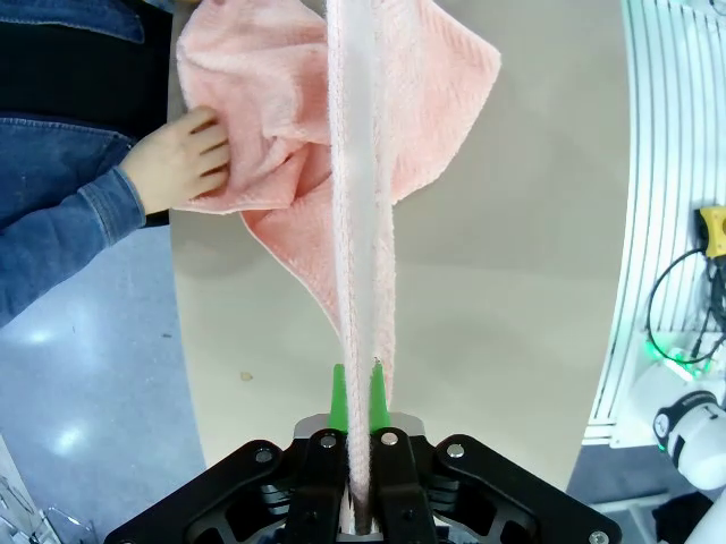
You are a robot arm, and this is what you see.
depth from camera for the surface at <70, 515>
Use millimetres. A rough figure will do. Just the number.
2241
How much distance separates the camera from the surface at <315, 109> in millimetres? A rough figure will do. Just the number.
403
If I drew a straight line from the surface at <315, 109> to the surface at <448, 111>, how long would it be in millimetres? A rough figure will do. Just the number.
144
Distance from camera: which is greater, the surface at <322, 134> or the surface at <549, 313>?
surface at <549, 313>
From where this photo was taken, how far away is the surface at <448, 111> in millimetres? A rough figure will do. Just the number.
419
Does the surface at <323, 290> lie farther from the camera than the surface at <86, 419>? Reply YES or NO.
NO
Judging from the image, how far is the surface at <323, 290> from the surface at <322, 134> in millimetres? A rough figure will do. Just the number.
180
